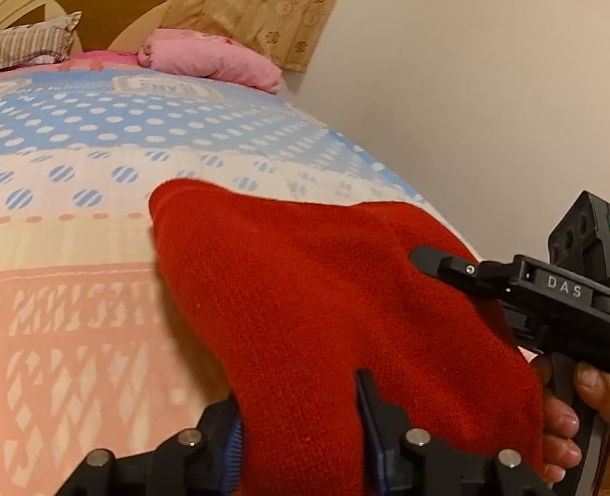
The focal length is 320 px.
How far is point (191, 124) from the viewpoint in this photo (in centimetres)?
50.2

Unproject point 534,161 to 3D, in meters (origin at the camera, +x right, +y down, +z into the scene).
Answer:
(1.019, -0.435, 1.100)

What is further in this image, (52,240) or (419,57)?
(419,57)

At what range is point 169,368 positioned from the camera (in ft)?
0.508

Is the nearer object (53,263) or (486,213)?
(53,263)

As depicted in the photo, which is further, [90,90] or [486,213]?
[486,213]

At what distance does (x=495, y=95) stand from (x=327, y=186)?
1.357m

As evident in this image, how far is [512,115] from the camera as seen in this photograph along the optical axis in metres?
1.161

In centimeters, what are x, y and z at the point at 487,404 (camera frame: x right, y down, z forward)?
(9.0, 7.2, 11.9)

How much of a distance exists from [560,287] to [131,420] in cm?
22.4

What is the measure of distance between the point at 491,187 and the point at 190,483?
62.04 inches

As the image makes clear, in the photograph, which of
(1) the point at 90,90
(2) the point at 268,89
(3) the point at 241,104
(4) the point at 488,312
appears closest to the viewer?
(4) the point at 488,312

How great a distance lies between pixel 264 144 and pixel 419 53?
63.32 inches

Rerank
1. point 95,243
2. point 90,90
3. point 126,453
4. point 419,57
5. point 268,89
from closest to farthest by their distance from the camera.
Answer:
point 126,453, point 95,243, point 90,90, point 268,89, point 419,57

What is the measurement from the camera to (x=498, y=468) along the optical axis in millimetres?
53

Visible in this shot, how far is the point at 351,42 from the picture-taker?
65.76 inches

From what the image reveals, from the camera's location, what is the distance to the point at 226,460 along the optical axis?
66 millimetres

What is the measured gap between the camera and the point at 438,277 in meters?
0.172

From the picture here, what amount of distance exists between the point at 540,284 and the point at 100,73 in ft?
3.584

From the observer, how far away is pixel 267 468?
7.3cm

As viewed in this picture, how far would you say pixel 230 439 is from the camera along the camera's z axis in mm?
73

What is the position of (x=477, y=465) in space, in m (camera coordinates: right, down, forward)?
(0.047, 0.056, 0.060)

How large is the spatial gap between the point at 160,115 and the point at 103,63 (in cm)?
76.0
